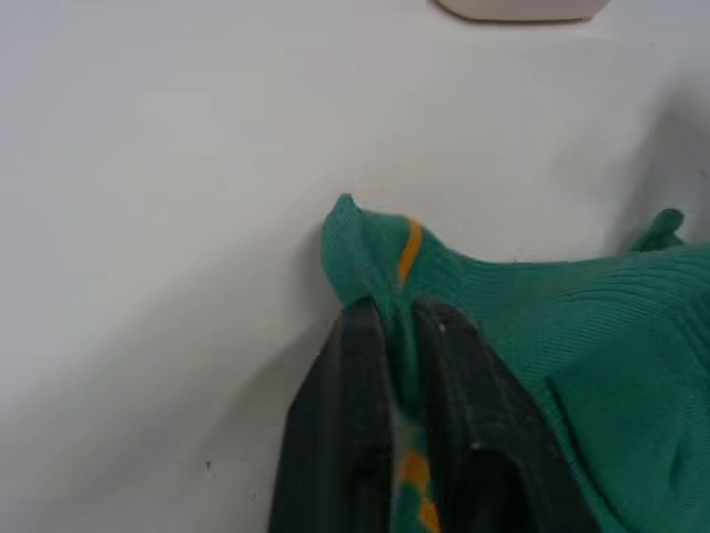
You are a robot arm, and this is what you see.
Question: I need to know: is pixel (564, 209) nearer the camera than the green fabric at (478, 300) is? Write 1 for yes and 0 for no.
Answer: 0

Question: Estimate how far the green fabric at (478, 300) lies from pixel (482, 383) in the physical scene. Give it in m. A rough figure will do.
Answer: 0.06 m.

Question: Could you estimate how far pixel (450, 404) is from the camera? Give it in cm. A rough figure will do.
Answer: 6 cm.

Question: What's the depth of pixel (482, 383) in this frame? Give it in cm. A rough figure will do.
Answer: 7 cm.

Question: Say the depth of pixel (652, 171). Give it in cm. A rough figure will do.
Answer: 25 cm.

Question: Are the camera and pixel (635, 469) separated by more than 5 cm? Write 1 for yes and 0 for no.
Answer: 1

